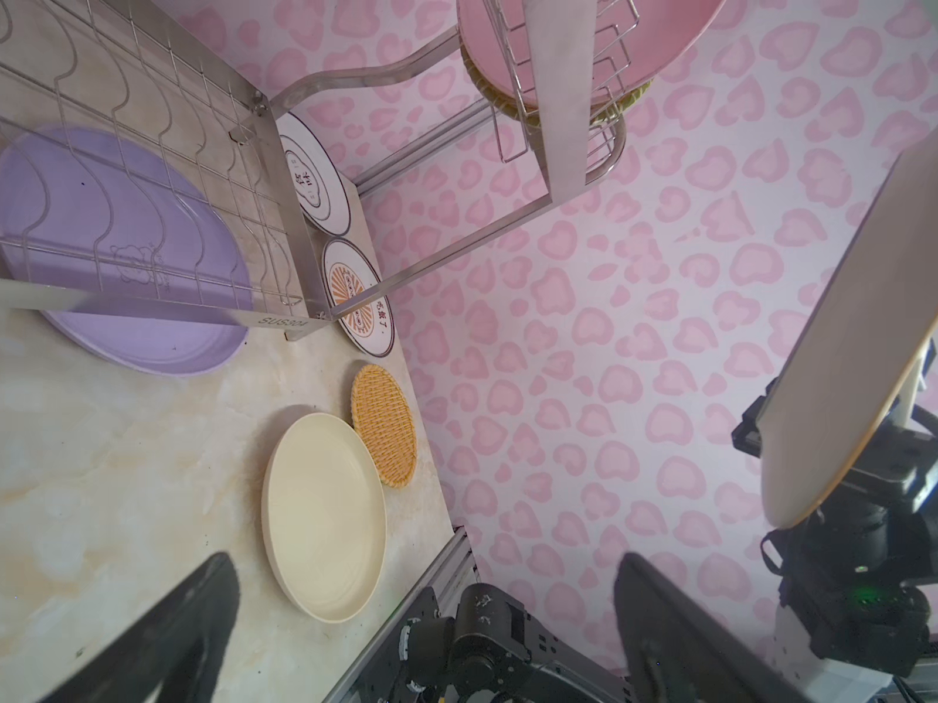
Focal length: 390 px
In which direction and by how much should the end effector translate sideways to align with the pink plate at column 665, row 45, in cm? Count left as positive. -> -18
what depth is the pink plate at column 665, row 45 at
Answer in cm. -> 28
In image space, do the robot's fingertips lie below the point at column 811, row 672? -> no
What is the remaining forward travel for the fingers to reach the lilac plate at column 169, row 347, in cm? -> 24
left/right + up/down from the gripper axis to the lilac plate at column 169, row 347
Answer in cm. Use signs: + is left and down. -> 21, 6
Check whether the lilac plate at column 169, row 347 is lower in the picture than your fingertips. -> no
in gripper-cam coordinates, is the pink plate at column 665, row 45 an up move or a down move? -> up
